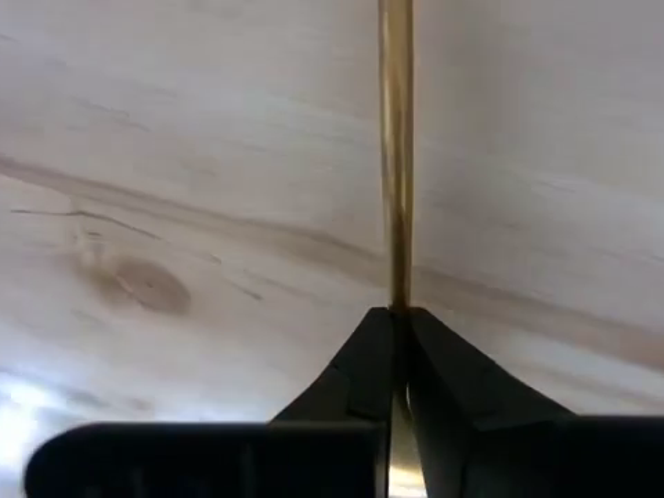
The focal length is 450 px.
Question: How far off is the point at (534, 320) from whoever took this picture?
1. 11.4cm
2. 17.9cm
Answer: 1

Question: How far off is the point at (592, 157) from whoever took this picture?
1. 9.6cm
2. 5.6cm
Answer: 1

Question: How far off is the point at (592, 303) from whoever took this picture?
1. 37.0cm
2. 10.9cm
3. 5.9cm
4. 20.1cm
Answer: 2

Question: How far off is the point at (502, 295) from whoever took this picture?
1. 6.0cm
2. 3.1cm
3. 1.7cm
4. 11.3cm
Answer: 4

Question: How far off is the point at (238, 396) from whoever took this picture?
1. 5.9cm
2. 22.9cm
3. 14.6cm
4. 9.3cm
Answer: 3

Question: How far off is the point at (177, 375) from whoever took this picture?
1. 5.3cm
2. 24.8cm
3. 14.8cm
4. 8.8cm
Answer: 3

